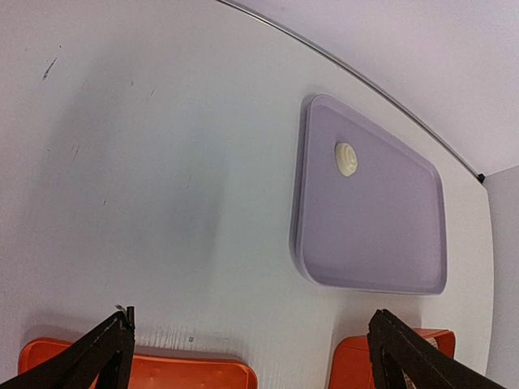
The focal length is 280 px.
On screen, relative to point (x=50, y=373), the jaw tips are higher.
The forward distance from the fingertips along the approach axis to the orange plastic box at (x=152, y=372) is 30 mm.
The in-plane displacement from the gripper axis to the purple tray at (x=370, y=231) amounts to 139 mm to the right and 86 mm down.
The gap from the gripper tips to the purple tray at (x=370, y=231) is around 253 mm.
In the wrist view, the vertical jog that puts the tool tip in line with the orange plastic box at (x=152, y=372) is 106 mm down.
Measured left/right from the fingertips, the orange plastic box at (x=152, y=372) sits 74 mm to the left.
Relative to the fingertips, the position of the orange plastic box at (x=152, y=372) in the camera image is lower.
